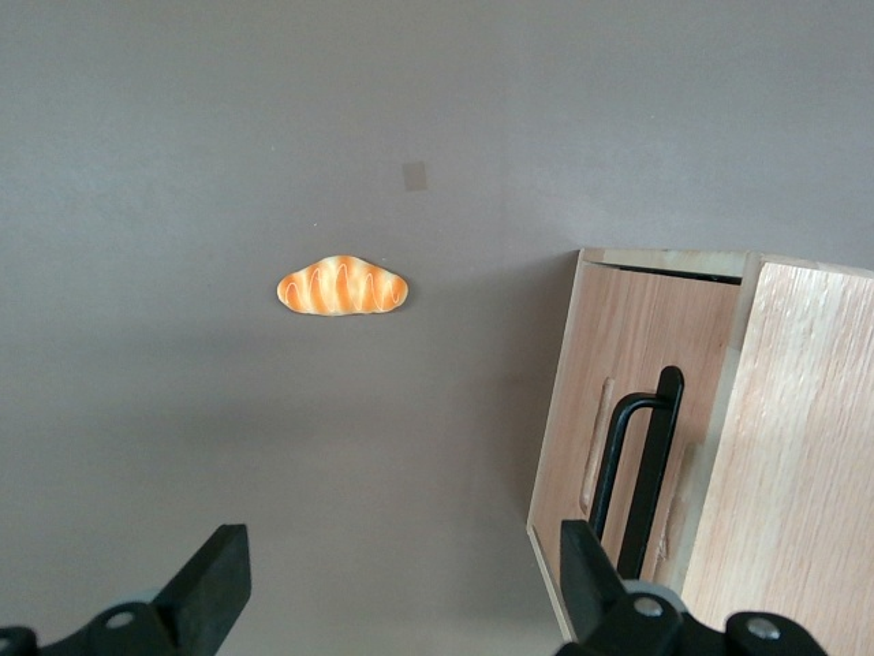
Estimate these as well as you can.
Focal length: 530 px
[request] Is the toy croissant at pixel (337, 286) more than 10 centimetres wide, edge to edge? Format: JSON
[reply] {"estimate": false}
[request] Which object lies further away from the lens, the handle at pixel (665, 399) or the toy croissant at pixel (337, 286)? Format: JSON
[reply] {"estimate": "toy croissant"}
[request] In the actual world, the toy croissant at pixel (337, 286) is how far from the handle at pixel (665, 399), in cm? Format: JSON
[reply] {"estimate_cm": 34.0}
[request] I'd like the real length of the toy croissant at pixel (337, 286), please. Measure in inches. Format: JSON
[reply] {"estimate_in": 5.3}
